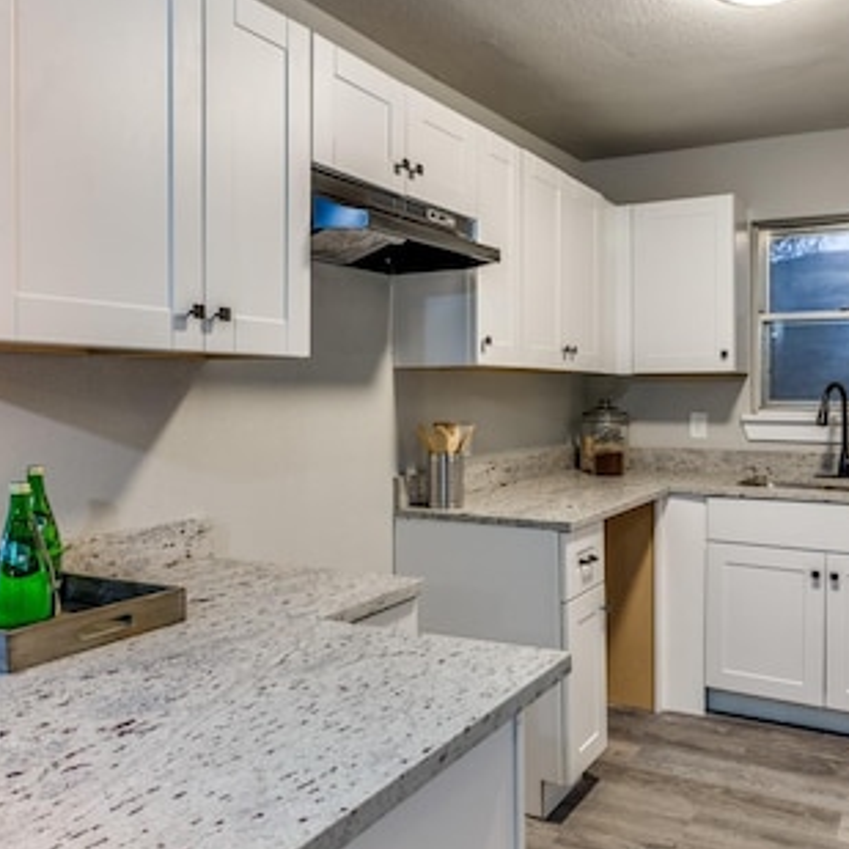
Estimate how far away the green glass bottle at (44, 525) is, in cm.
143.3
